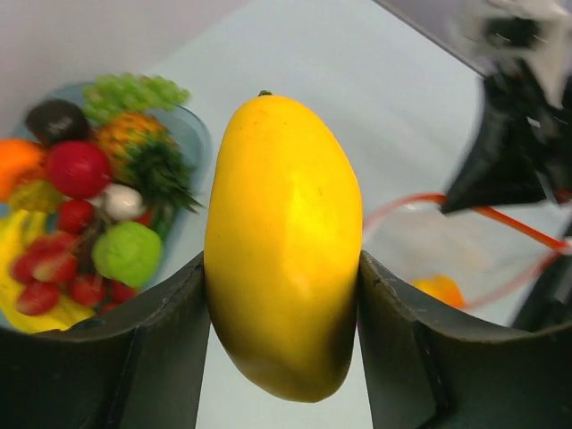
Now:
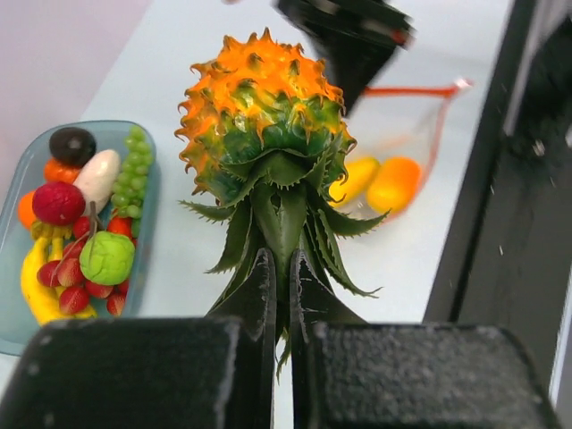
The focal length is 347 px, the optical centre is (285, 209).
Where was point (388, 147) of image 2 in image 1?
[446, 260]
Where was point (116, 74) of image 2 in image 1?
[189, 50]
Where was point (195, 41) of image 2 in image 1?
[286, 56]
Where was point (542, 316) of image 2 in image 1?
out of view
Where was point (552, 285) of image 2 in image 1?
out of view
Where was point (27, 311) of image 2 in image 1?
out of view
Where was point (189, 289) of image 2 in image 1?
hidden
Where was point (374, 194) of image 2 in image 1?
hidden
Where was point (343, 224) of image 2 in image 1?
moved
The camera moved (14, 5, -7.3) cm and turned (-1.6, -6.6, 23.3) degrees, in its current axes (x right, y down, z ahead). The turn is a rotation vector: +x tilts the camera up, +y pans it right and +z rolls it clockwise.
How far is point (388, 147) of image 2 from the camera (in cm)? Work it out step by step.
Match in image 1: (446, 260)
Lens distortion: small
With the camera's turn undone = (446, 260) rotated by (1.6, 6.6, -23.3) degrees = (502, 173)
Shift in x = 502 - 388 = 114 px
Pixels from centre = 502 - 285 = 217 px
Depth = (focal length * move right - pixels from centre * move ahead) / shift = (347 * 14 - 217 * (-7.3)) / 114 = (4858 - (-1584.1)) / 114 = 6442.1 / 114 = 56.5 cm
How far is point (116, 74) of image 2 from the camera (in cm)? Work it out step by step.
Match in image 1: (189, 50)
Lens distortion: small
With the camera's turn undone = (189, 50) rotated by (1.6, 6.6, -23.3) degrees = (174, 86)
Shift in x = 174 - 116 = 58 px
Pixels from centre = 174 - 285 = -111 px
Depth = (focal length * move right - pixels from centre * move ahead) / shift = (347 * 14 - (-111) * (-7.3)) / 58 = (4858 - 810.3) / 58 = 4047.7 / 58 = 69.8 cm
